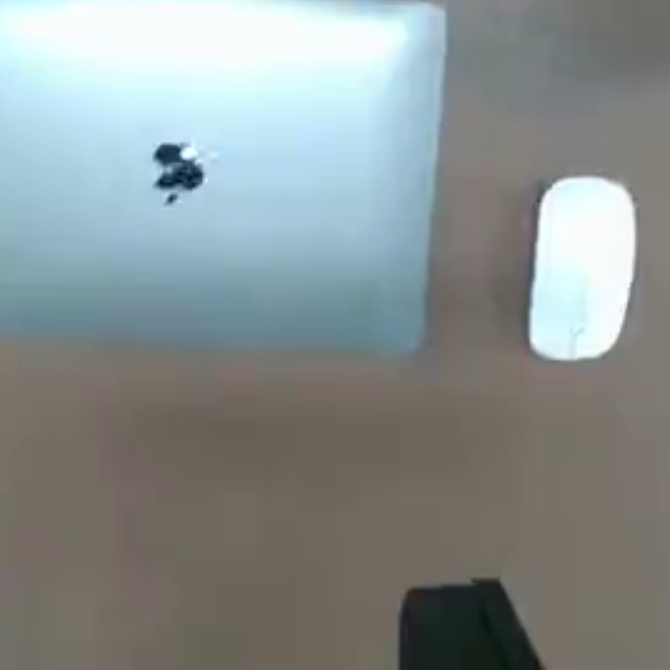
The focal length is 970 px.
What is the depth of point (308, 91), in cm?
56.9
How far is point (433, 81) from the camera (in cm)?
56.9
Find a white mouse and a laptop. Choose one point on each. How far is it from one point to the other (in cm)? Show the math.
White mouse: at (583, 283), depth ≈ 58.5 cm
Laptop: at (166, 168), depth ≈ 57.7 cm
Difference in the image plane ≈ 26.1 cm
Depth difference = 58.5 - 57.7 = 0.8 cm
Straight-line distance = √(difference in the image plane² + depth difference²) = √(26.1² + 0.8²) = 26.1 cm
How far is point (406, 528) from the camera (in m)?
0.632
